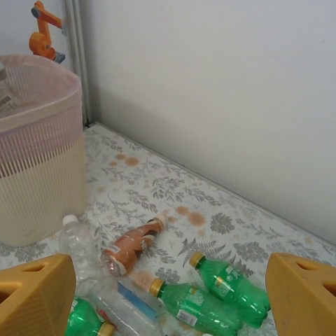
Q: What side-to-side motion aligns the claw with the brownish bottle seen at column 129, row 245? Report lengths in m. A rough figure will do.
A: 0.07 left
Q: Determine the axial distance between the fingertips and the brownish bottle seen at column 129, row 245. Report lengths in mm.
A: 330
